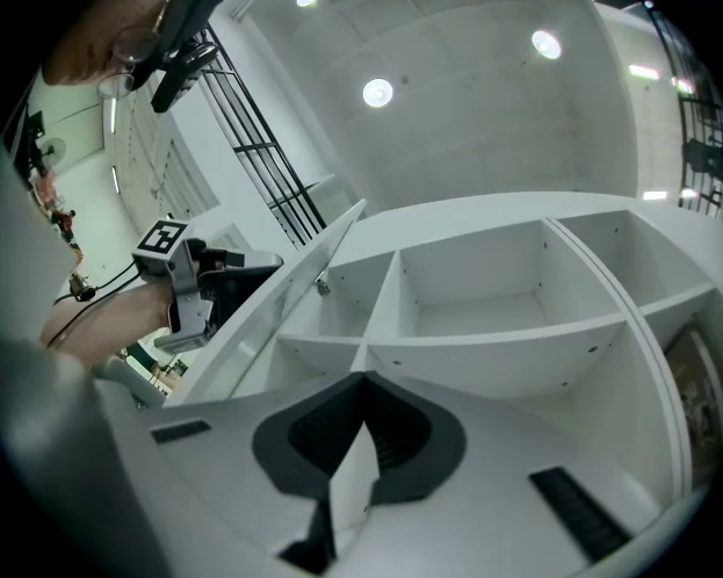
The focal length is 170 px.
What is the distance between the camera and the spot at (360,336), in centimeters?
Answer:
around 64.6 centimeters
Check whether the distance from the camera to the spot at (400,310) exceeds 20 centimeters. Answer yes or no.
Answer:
yes
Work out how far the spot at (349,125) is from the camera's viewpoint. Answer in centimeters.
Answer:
around 322.2 centimeters
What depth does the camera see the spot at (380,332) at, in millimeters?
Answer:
around 323 millimeters
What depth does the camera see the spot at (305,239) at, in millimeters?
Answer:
around 2357 millimeters
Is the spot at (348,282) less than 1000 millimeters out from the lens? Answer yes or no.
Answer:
yes
